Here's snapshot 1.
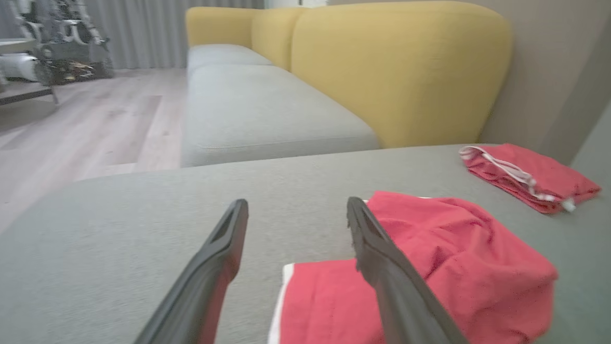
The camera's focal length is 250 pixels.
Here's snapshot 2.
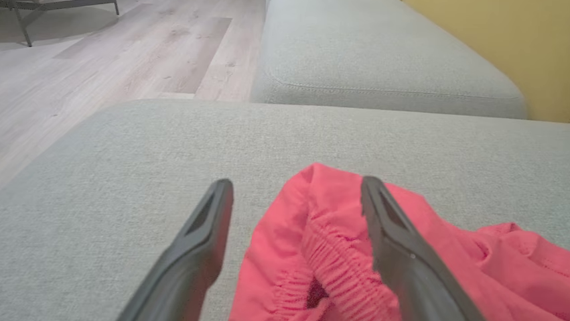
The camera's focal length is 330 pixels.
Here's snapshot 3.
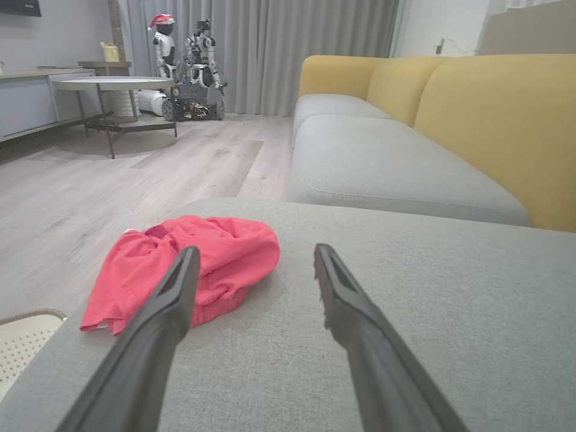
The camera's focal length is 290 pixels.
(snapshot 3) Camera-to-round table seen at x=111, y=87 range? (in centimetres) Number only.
174.0

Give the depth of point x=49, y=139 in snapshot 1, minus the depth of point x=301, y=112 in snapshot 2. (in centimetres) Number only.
87.3

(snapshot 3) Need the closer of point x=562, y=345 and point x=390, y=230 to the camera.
point x=562, y=345

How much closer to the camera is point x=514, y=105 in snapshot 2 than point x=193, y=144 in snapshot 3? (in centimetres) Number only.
167.2

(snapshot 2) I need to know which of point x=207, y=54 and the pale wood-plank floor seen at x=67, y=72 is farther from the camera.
point x=207, y=54

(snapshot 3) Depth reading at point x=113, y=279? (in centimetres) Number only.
28.3

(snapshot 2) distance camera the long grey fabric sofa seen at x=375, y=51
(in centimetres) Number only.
70.4

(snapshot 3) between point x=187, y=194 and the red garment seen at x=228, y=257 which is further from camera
point x=187, y=194

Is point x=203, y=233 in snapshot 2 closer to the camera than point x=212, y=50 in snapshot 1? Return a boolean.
True

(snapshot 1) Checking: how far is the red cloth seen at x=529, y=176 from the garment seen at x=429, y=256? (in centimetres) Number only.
31.1

